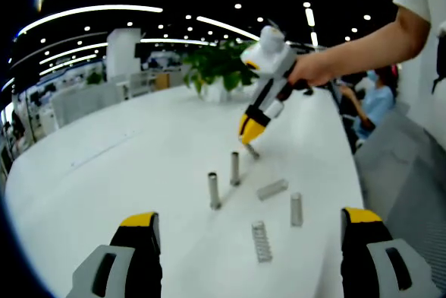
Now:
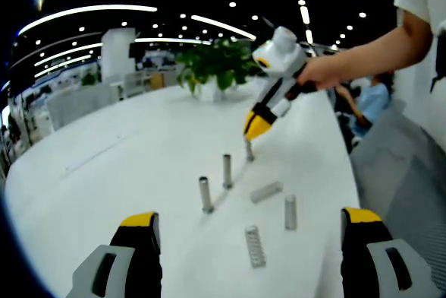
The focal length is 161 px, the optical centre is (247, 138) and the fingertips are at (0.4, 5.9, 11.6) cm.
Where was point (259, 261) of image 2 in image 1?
[265, 256]
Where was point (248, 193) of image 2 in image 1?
[255, 190]
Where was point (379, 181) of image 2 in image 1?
[383, 181]
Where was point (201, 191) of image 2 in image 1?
[210, 187]
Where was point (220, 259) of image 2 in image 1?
[226, 254]
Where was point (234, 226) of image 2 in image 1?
[241, 222]
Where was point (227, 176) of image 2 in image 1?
[235, 173]
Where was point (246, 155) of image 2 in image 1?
[252, 154]
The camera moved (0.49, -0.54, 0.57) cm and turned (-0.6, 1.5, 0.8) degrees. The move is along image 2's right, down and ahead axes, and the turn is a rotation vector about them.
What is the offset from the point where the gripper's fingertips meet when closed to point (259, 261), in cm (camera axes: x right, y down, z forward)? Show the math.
Same point in image 1: (265, 256)
Lens distortion: too large to triangulate
Depth by eye: about 13.9 cm
Right of the camera: about 1.3 cm
Down from the camera: about 13.5 cm
From the fingertips = (right, down, depth) - fingertips = (1.3, 13.5, 13.9) - (0.4, 5.9, 11.6) = (0.9, 7.6, 2.3) cm
Between the fingers? no
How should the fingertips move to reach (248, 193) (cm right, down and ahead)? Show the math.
Same point in image 1: (255, 190)
Lens distortion: small
With the camera's turn undone = (255, 190) rotated by (0.6, -1.5, -0.8) degrees = (251, 188)
Parallax in y = 188 - 193 = -5 px, too small to triangulate
Depth by eye: about 23.8 cm
Right of the camera: about 0.2 cm
Down from the camera: about 8.4 cm
From the fingertips = (right, down, depth) - fingertips = (0.2, 8.4, 23.8) - (0.4, 5.9, 11.6) = (-0.2, 2.5, 12.2) cm
Between the fingers? no
